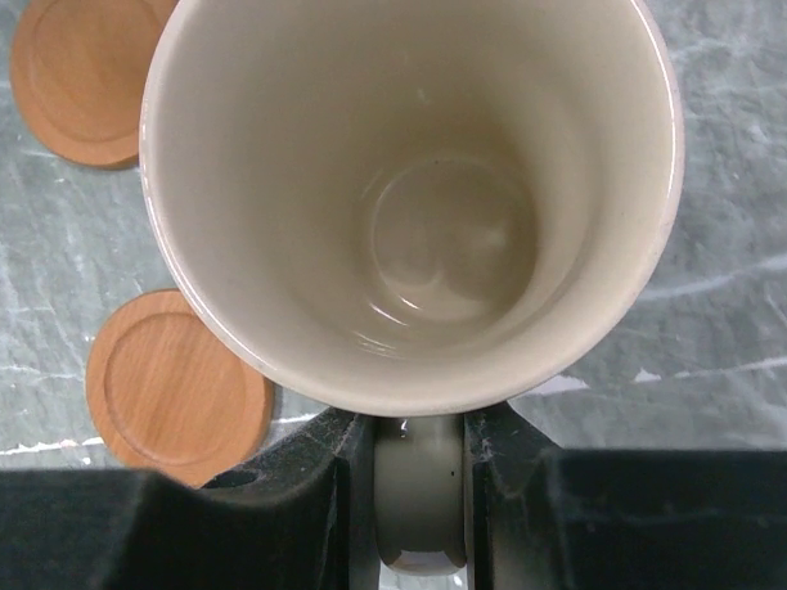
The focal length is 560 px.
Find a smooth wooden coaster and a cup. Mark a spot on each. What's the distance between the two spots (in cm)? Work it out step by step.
Smooth wooden coaster: at (181, 401), depth ≈ 25.0 cm
Cup: at (412, 153), depth ≈ 17.5 cm
Gap in the image plane ≈ 14.2 cm
Depth gap = 25.0 − 17.5 = 7.5 cm
Total distance = √(gap in the image plane² + depth gap²) = √(14.2² + 7.5²) = 16.1 cm
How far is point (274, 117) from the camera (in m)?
0.12
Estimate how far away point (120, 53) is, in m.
0.25
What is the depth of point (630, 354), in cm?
22.8
